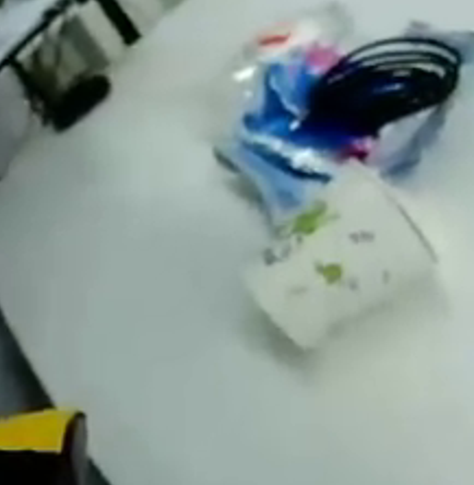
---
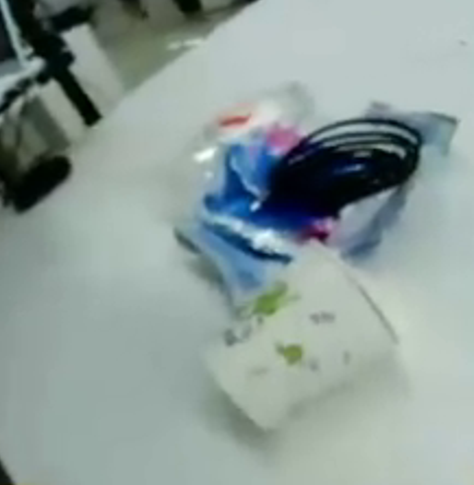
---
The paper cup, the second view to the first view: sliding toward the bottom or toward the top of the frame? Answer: toward the top
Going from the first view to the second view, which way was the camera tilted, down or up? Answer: up
